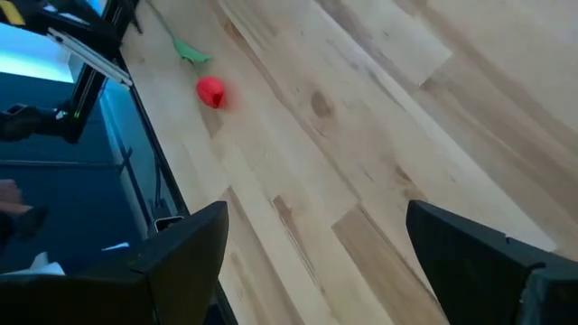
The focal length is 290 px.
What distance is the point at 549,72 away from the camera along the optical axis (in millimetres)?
191

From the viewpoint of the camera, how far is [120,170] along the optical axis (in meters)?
2.37

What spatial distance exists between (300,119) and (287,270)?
0.531ft

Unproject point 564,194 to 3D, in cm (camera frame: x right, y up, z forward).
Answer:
(17.2, -2.1, 18.5)

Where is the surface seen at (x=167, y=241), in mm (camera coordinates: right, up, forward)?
(-31, -20, 72)

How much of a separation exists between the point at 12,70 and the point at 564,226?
3.33 m

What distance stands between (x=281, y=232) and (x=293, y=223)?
0.02 m

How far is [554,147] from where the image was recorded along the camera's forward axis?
0.19m

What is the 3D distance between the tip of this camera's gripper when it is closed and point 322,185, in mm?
185

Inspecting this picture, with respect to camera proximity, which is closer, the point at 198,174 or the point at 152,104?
the point at 198,174

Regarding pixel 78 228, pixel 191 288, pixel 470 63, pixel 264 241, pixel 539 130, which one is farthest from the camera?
pixel 78 228

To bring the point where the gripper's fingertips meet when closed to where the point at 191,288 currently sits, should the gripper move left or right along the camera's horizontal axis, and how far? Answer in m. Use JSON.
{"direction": "left", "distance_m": 0.038}

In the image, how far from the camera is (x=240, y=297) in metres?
0.35

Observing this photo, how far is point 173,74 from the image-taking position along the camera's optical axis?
468mm

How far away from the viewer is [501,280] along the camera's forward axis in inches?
2.55

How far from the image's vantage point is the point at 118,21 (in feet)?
1.84

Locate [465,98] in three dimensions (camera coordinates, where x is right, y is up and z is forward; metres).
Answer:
(0.129, 0.048, 0.220)

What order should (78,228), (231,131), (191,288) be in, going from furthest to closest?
(78,228) > (231,131) > (191,288)

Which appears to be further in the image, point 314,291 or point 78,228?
point 78,228

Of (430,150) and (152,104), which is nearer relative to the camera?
(430,150)

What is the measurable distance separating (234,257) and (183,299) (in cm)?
30.6

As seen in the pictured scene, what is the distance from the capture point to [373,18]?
268 millimetres

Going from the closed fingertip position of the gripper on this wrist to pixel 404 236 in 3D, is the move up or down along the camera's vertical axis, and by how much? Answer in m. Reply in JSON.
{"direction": "down", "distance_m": 0.044}

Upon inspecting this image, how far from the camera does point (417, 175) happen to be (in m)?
0.24

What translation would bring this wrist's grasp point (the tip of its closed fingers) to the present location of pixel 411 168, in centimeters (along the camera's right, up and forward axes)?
(8.6, 1.4, 13.3)

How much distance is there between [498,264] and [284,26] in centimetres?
32.5

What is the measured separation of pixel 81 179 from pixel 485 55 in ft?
8.40
